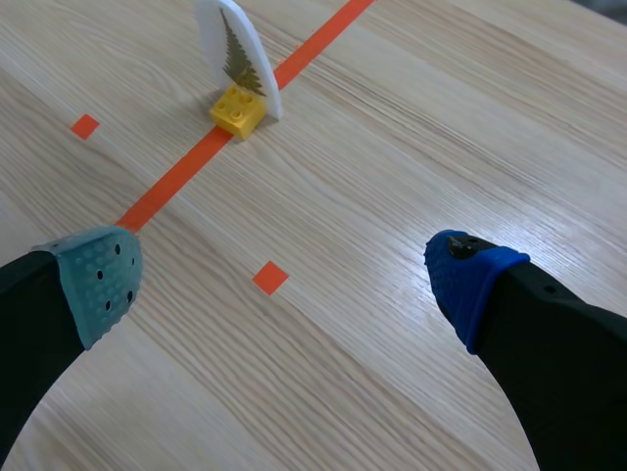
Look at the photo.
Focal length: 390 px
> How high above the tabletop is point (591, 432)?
20.2 centimeters.
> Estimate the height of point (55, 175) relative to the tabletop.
0.0 centimeters.
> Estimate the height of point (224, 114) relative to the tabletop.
1.9 centimeters.
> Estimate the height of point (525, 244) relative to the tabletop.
0.0 centimeters.
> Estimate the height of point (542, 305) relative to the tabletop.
19.9 centimeters.
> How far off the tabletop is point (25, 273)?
20.1 centimeters.
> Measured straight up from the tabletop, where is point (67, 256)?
19.5 centimeters.
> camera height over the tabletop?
27.5 centimeters.
